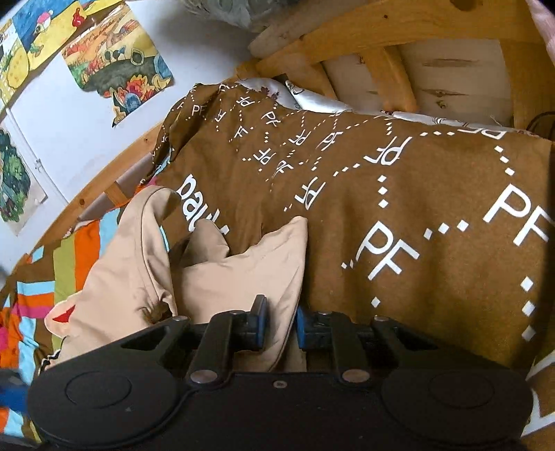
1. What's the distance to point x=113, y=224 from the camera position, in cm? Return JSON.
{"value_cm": 58.8}
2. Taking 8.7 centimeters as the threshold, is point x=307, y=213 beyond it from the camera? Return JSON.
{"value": true}
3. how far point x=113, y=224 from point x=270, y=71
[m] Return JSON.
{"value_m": 0.559}
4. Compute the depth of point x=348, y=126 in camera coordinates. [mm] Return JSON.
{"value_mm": 223}
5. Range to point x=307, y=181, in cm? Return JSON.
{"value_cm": 21.9}
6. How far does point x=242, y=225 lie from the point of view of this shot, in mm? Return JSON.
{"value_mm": 302}
